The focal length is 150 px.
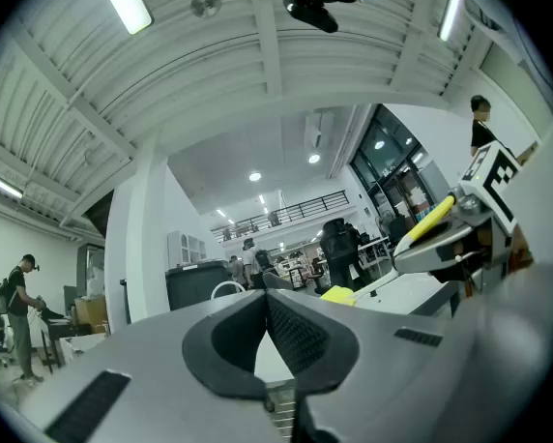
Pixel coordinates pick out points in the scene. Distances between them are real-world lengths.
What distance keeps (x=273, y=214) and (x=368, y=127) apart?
219.00 inches

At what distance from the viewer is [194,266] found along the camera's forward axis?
104.0 centimetres

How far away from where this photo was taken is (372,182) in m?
5.910

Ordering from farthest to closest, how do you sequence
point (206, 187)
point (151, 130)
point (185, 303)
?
point (206, 187), point (151, 130), point (185, 303)

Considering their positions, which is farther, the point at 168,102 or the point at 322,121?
the point at 322,121

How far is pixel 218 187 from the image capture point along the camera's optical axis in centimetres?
604.9

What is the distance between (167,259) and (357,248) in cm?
280.8

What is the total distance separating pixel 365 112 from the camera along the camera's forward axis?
3.945 meters

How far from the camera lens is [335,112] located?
434.0 cm

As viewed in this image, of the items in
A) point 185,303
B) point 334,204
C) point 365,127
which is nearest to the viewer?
point 185,303

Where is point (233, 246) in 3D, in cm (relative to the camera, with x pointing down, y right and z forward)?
(109.6, -189.1, 619.2)

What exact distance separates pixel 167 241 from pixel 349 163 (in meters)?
8.134

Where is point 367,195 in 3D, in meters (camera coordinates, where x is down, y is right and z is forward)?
(-1.218, 4.406, 6.413)

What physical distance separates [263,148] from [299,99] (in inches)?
161.86

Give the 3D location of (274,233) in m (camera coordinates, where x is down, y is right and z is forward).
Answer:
(0.563, -0.110, 6.750)

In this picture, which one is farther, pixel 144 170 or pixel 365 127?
pixel 365 127

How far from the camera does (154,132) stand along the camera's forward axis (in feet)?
4.000

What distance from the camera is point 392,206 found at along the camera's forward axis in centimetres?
515.8

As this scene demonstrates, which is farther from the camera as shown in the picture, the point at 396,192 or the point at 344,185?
the point at 344,185

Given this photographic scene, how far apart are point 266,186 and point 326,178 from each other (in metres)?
3.287

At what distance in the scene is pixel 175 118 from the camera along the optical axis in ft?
4.056

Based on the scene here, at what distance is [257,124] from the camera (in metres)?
4.169

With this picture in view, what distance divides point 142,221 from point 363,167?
777.2cm
